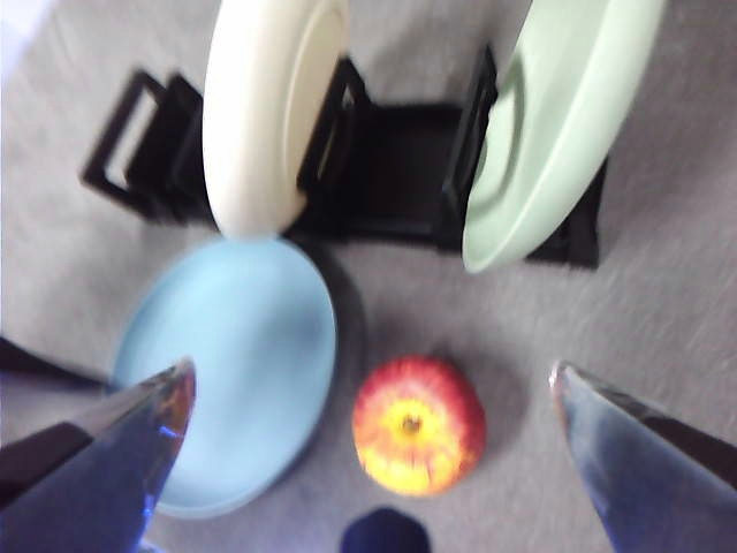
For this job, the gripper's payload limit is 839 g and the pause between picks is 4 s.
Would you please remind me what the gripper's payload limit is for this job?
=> The gripper's payload limit for this job is 839 g.
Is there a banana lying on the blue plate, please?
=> No, there is no banana on the blue plate.
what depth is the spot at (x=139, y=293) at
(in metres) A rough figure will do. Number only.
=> 0.46
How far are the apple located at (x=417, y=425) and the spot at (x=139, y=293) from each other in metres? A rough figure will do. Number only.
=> 0.31
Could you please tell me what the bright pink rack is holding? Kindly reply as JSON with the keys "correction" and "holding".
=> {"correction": "The rack is black, not bright pink.", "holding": "a cream-white dish and a pale green dish"}
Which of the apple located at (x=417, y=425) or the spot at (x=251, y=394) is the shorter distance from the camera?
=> apple located at (x=417, y=425)
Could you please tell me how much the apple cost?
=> I'm sorry, but the apple's price can't be told from a photo.
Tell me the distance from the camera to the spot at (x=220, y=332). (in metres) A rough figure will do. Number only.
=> 0.40
